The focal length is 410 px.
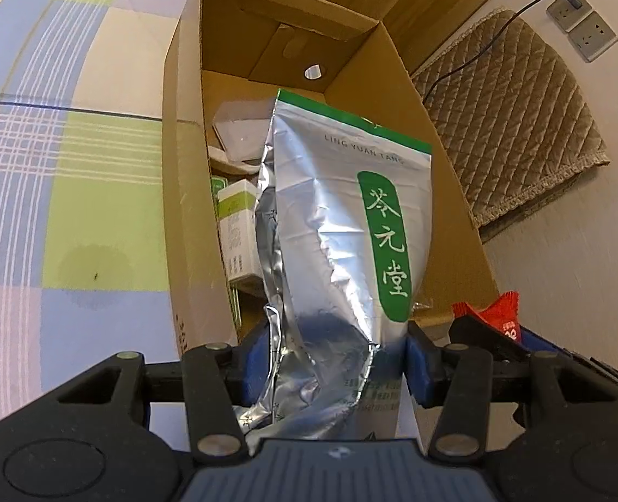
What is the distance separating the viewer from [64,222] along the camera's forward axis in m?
0.28

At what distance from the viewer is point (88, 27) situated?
0.36 meters

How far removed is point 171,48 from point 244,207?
212 millimetres

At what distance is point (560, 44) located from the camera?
0.63m

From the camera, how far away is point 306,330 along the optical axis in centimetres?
13.0

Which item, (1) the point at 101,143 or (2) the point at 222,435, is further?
(1) the point at 101,143

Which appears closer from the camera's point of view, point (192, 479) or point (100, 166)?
point (192, 479)

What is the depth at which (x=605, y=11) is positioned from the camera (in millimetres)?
526

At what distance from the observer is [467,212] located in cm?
31.2

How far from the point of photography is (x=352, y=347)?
0.412 ft

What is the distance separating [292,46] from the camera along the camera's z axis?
0.40 m

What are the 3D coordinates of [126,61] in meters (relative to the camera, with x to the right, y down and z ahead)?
(-0.197, -0.195, 0.366)

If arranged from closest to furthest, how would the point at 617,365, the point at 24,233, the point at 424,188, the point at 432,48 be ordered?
the point at 424,188 → the point at 24,233 → the point at 617,365 → the point at 432,48

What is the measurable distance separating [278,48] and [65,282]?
1.038 ft

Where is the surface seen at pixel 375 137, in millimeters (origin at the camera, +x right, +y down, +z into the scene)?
(27, -47, 162)

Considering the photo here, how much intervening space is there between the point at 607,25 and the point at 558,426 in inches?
33.17

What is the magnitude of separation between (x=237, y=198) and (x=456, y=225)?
7.05 inches

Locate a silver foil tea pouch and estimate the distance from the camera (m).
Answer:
[341, 233], 0.135 m
